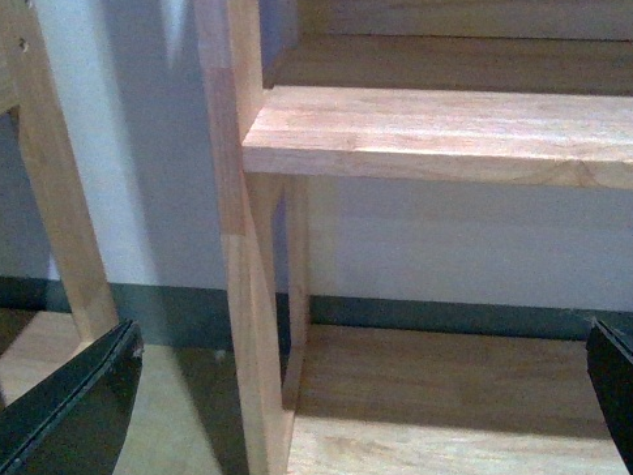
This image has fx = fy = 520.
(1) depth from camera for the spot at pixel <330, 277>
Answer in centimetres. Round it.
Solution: 72cm
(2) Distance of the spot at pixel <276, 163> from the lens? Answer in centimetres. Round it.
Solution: 28cm
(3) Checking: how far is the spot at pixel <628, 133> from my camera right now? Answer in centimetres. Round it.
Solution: 30cm
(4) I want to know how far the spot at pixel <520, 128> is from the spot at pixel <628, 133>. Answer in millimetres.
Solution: 62mm
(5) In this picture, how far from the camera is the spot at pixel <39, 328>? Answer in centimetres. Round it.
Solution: 79cm
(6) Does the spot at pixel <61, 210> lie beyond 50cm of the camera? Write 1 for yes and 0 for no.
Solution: 1
